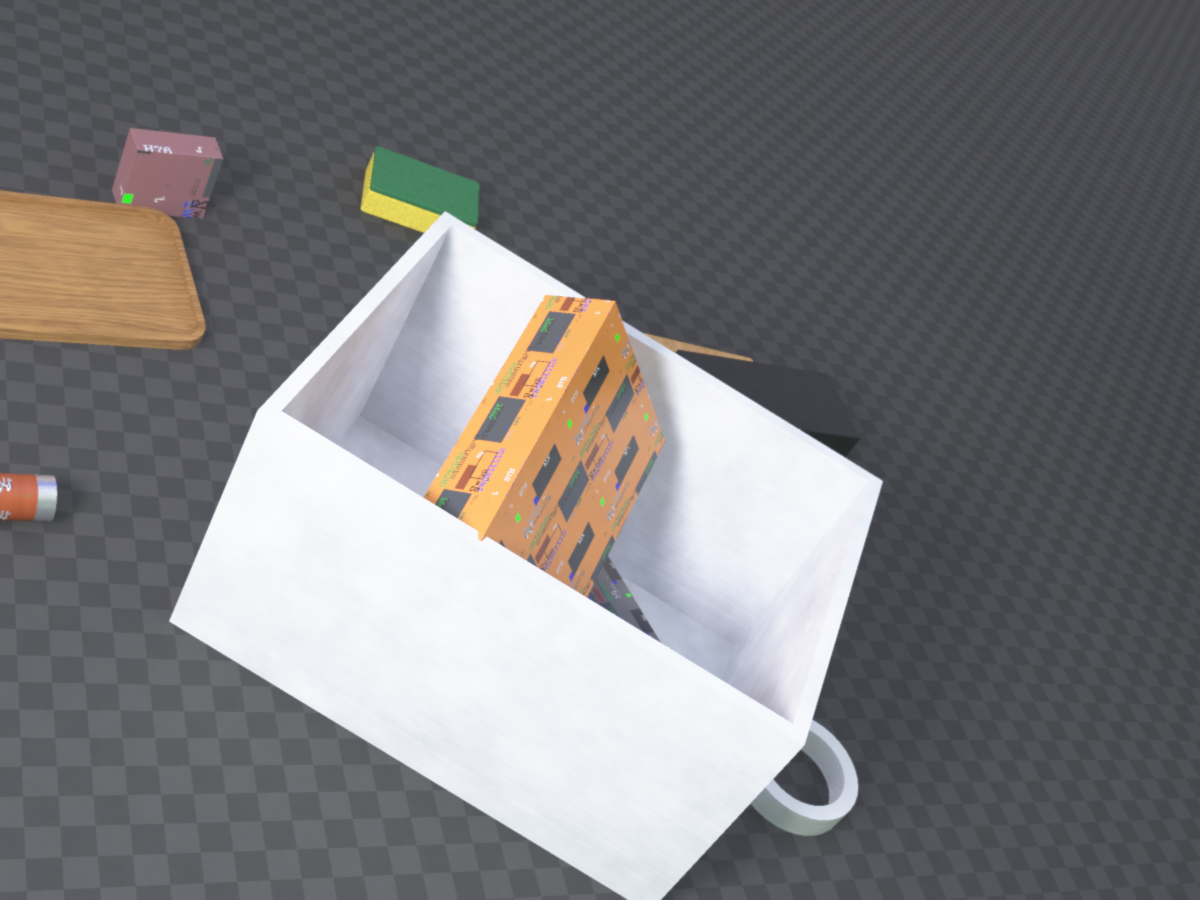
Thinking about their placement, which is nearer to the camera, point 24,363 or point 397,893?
point 397,893

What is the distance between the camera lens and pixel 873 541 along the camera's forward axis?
1.515 metres

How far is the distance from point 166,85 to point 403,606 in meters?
0.757

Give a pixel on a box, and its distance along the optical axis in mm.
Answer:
(556,443), 1027 mm

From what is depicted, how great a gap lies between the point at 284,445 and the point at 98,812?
0.853 feet

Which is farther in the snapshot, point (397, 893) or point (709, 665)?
point (709, 665)

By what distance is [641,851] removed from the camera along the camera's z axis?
1.063 metres

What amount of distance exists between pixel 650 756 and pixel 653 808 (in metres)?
0.048

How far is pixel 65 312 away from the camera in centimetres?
124.5

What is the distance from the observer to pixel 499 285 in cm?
119.6

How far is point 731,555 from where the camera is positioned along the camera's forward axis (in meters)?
1.269

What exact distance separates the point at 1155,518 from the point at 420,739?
1059 millimetres

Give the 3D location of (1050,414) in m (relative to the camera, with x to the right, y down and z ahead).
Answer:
(0.543, -0.043, 1.845)

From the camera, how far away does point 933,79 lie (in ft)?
7.922

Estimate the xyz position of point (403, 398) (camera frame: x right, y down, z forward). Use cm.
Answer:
(-16.5, -4.3, 128.8)

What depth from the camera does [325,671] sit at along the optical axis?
3.491 feet

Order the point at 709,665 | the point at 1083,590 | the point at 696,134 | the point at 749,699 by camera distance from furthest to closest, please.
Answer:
1. the point at 696,134
2. the point at 1083,590
3. the point at 709,665
4. the point at 749,699

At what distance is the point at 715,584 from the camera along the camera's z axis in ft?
4.236
